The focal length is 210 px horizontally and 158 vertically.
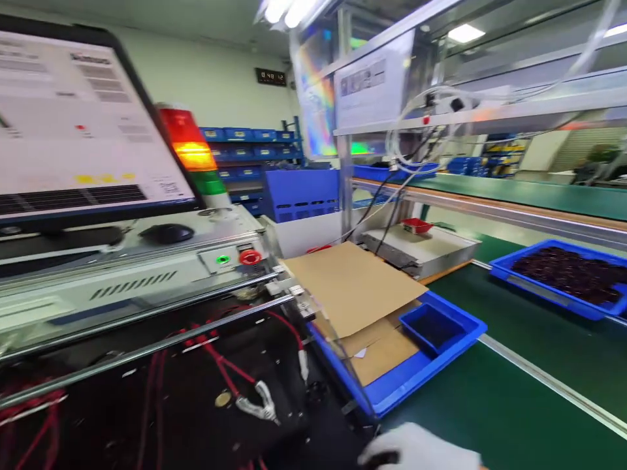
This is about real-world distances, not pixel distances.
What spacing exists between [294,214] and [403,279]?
582 millimetres

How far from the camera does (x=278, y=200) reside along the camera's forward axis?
0.870 m

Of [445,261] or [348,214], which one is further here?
[348,214]

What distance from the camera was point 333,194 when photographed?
38.59 inches

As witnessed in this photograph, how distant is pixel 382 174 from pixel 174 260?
2.283 feet

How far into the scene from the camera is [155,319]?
740 millimetres

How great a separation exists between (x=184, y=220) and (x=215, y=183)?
15.8 centimetres

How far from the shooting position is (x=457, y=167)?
532.6 centimetres

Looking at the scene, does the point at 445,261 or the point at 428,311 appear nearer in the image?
the point at 428,311

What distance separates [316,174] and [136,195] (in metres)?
0.612

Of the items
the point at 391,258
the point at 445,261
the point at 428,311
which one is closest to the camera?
the point at 428,311

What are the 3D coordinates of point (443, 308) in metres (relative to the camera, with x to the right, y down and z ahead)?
(0.366, 0.274, 0.518)

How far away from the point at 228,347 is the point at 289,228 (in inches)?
23.08

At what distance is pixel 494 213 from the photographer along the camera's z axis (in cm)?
41.1

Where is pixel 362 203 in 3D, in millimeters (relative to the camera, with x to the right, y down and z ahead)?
(296, -244, 1186)

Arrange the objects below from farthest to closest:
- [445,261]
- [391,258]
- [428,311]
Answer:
[391,258] → [445,261] → [428,311]

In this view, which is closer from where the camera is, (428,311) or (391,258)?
(428,311)

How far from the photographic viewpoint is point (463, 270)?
89.8 cm

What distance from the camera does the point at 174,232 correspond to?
17.01 inches

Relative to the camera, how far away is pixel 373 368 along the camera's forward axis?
0.459m

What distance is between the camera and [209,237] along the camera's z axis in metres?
0.440

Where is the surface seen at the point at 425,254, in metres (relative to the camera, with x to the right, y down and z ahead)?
(0.466, 0.107, 0.787)

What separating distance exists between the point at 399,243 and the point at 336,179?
1.580 ft
